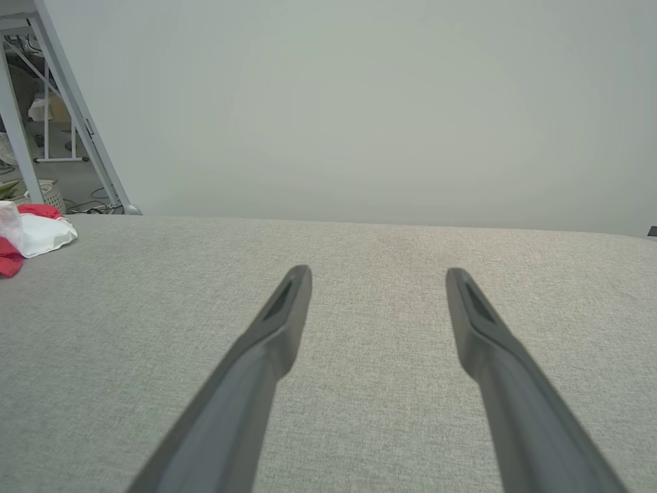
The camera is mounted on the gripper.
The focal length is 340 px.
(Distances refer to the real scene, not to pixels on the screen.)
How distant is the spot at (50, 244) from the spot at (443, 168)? roughly 59.6 cm
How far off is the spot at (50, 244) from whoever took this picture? roughly 46.8 cm
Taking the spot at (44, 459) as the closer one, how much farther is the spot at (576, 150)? roughly 26.5 cm
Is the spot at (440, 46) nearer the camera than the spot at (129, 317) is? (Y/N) N
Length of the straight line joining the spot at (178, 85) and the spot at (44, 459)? roughly 63.3 cm
